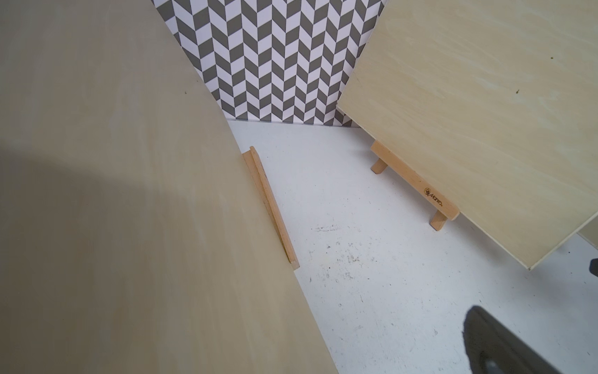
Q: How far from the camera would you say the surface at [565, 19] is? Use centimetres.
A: It's roughly 26.8 centimetres from the lens.
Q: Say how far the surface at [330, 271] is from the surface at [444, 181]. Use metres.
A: 0.241 metres or so.
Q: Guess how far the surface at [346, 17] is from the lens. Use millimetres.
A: It's 479 millimetres away.
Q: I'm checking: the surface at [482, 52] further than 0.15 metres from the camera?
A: yes
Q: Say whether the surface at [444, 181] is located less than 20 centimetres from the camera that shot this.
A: no
